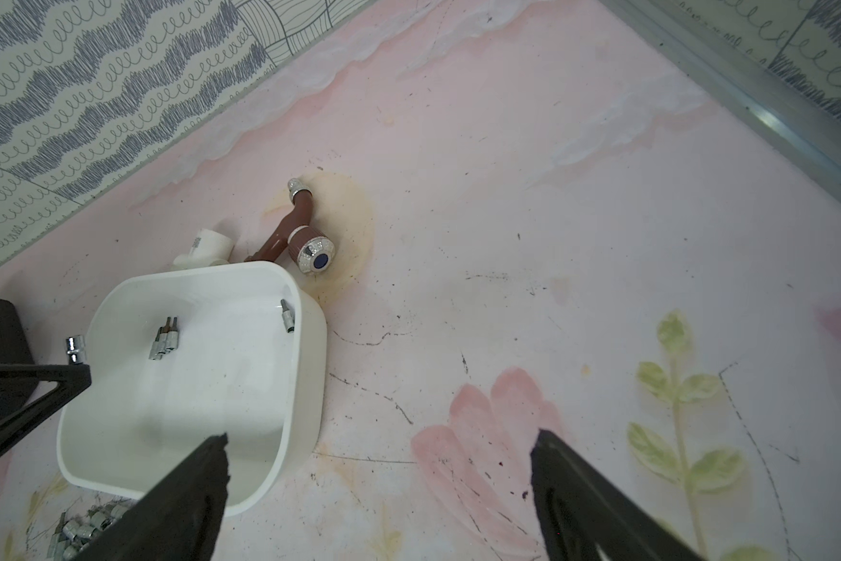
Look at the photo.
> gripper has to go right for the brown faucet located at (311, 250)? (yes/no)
No
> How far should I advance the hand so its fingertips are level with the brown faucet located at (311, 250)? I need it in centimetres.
Estimated 20.1 cm.
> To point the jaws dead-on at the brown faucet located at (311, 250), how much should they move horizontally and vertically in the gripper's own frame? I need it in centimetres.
Go 6.0 cm left and 2.9 cm down.
